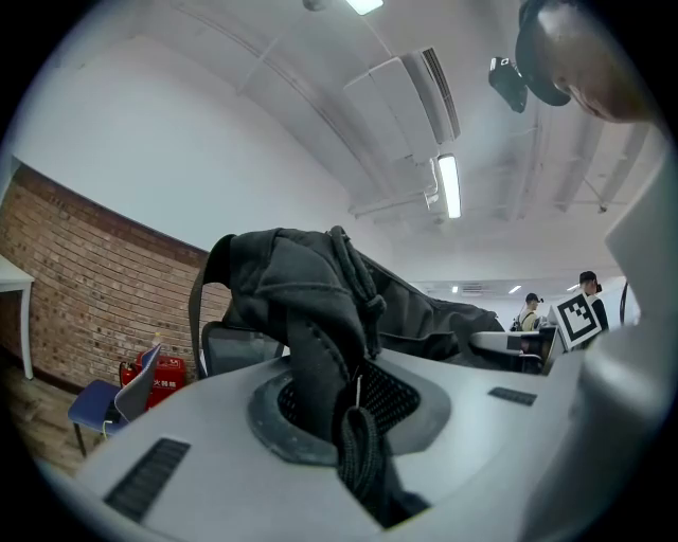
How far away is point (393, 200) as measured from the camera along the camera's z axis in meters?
1.936

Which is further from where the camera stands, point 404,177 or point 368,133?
point 404,177

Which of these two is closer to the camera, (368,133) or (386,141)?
(386,141)

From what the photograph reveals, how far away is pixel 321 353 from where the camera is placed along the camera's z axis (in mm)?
75

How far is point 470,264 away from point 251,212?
11.091 ft

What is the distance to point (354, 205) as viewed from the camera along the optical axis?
228.5cm

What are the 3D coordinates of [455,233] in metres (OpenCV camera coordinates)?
(2.303, -0.704, 2.672)

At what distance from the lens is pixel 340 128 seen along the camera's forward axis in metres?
1.387

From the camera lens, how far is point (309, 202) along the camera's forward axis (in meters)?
1.692

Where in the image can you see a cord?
[371, 306]

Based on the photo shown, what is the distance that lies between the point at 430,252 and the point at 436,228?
488 millimetres

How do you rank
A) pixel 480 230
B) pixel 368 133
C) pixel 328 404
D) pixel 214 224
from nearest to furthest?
1. pixel 328 404
2. pixel 214 224
3. pixel 368 133
4. pixel 480 230

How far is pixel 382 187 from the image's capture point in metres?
2.064

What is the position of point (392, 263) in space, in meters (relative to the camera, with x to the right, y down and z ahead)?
(1.178, -0.134, 3.288)

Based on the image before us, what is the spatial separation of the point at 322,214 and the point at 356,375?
1909mm

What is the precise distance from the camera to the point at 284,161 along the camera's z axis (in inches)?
55.52

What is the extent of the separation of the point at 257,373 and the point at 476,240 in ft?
11.633

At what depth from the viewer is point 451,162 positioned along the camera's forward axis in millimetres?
1219
